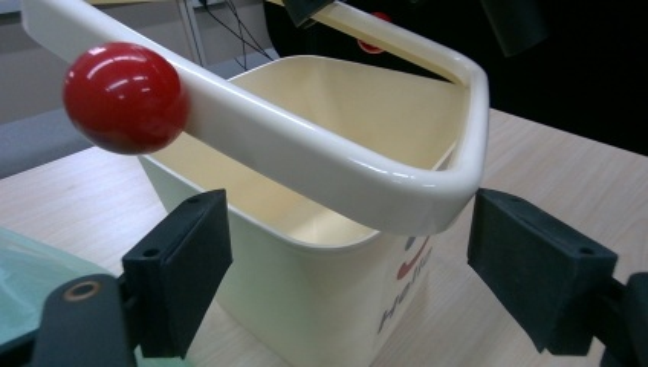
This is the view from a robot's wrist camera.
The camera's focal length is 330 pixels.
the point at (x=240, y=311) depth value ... 221 millimeters
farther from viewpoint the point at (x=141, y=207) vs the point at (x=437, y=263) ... The point at (x=141, y=207)
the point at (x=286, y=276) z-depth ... 127 millimeters
